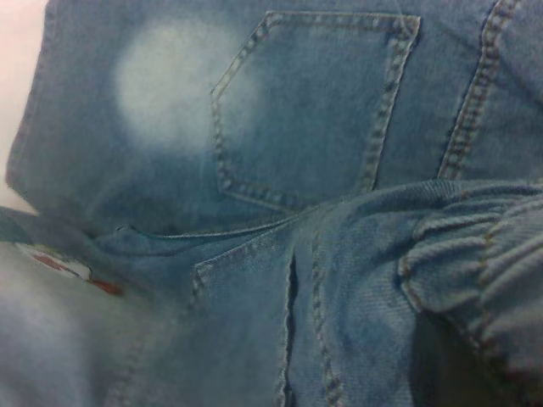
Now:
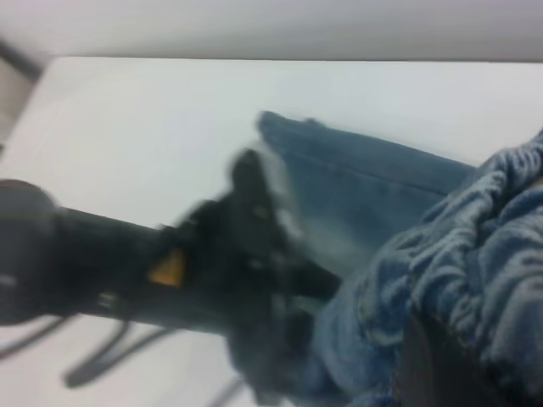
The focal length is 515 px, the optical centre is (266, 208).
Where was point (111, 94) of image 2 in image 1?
out of view
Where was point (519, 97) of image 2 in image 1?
out of view
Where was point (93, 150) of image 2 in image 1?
out of view
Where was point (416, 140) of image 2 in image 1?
out of view
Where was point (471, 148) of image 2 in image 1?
out of view
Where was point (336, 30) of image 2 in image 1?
out of view
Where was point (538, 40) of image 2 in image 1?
out of view
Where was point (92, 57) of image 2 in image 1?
out of view
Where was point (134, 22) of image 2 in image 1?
out of view
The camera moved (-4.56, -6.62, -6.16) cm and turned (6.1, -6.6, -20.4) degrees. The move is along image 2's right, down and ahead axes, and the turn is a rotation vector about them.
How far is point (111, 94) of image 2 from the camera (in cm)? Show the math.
Same point in image 1: out of view, so can't triangulate
Depth ≈ 84.3 cm
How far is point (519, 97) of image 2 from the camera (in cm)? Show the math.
Same point in image 1: out of view, so can't triangulate
Depth ≈ 42.1 cm
